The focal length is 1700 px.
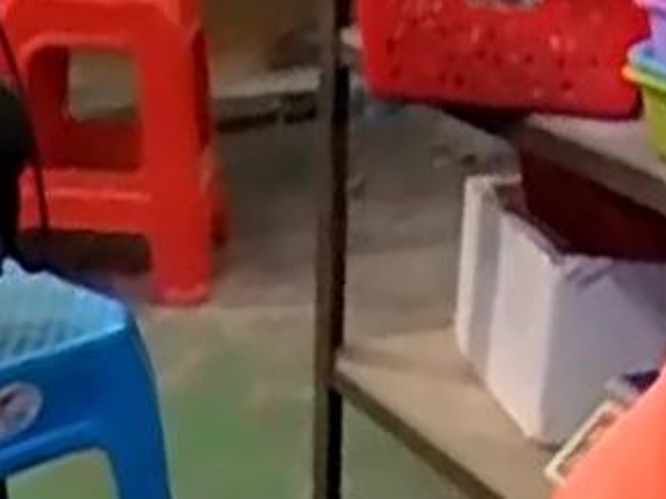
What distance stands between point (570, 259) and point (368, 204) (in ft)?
3.738

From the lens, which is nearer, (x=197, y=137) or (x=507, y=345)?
(x=507, y=345)

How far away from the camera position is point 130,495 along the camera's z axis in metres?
1.299

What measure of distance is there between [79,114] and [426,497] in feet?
3.748

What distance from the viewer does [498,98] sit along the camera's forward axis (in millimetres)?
1430

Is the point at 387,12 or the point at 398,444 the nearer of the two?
the point at 387,12

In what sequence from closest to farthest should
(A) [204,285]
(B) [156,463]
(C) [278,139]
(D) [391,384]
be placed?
(B) [156,463] < (D) [391,384] < (A) [204,285] < (C) [278,139]

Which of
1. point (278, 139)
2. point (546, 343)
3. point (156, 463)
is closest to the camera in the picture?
point (156, 463)

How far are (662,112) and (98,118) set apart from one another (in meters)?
1.701

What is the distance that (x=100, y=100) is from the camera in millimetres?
2875

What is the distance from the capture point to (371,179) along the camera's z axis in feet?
9.068

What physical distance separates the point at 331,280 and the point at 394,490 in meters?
0.242

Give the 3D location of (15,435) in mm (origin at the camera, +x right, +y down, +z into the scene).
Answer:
(-222, 130, 1204)

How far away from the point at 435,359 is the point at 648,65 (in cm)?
64.8

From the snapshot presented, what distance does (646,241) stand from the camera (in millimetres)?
1652

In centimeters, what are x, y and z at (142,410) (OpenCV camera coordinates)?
(-14.4, 12.1, 129.8)

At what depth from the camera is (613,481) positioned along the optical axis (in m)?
0.329

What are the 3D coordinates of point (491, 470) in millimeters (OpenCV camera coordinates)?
(165, 229, 1775)

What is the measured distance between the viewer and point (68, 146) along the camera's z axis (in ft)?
9.200

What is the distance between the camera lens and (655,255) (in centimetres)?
165.2

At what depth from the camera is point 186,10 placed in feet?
7.722

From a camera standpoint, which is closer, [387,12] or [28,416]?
[28,416]

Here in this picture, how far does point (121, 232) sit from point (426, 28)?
1053mm
